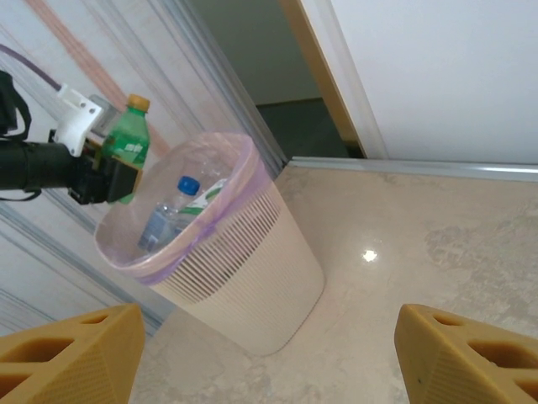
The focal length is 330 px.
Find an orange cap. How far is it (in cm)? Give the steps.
Position in the image: (137, 103)
Opposite edges: (128, 99), (148, 106)
Span in the image = √((148 - 128)² + (106 - 99)²) = 21 px
Real span ≈ 2.7 cm
Depth = focal length · real span / span in the image = 330 · 2.7 / 21 = 42.4 cm
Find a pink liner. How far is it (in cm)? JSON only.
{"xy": [244, 168], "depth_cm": 40.9}
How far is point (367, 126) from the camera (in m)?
0.803
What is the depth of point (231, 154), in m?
0.541
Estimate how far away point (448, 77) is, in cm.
59.3
